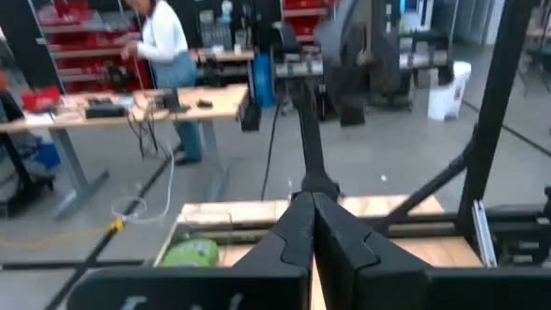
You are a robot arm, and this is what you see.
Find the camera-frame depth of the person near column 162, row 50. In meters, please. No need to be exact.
2.40
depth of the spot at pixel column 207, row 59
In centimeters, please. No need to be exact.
447
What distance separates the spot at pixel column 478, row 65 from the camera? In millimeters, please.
4584
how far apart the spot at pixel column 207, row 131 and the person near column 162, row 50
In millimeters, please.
714
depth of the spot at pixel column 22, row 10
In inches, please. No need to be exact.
179
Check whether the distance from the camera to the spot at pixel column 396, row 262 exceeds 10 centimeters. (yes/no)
No
